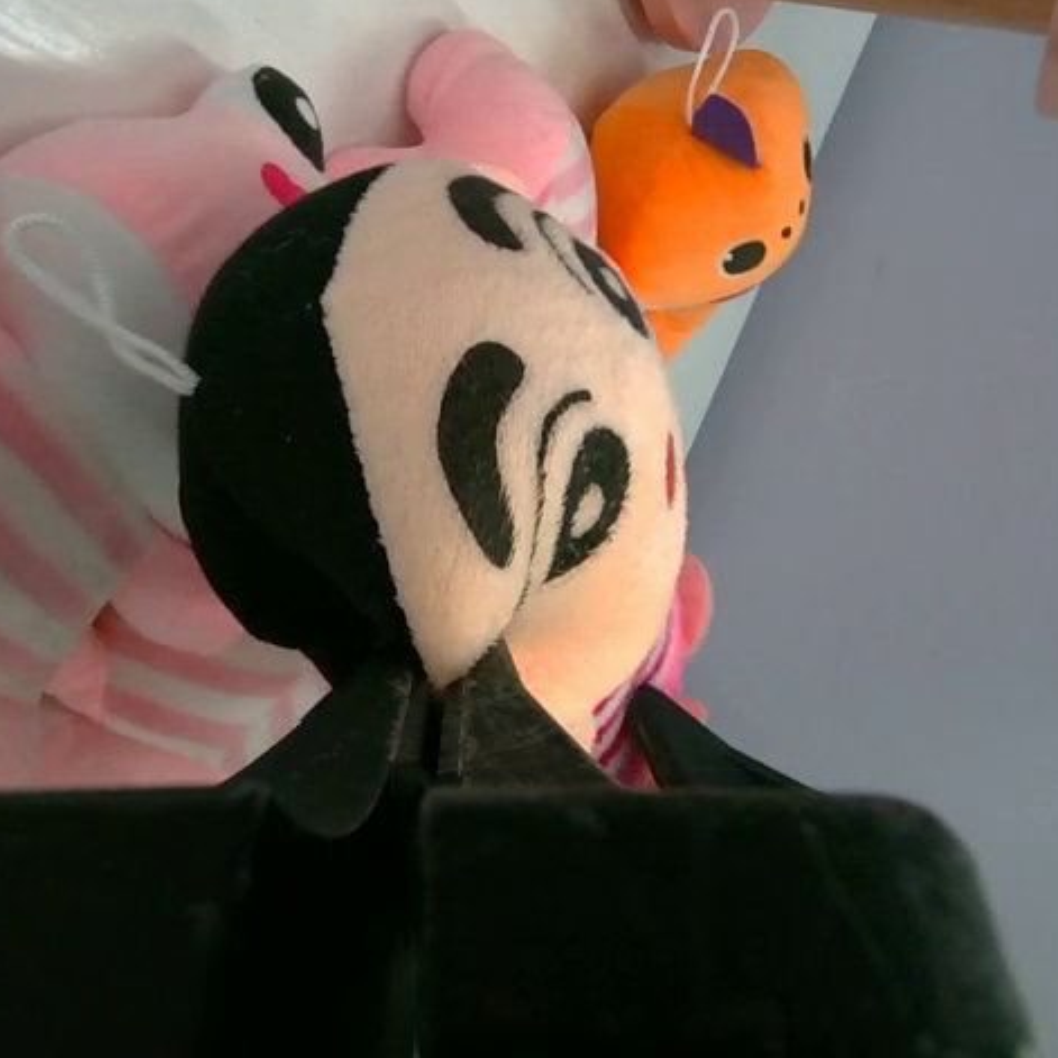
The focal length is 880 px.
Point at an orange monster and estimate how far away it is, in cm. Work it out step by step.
Position in the image: (704, 171)
Edge pixels: (648, 76), (765, 276)
Apparent size = √((765 - 648)² + (276 - 76)²) = 232 px
Actual size ≈ 10.2 cm
Distance from the camera = focal length × actual size / apparent size = 880 × 10.2 / 232 = 38.7 cm
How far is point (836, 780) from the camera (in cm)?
71.8
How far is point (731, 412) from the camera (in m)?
0.77
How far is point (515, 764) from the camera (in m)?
0.08
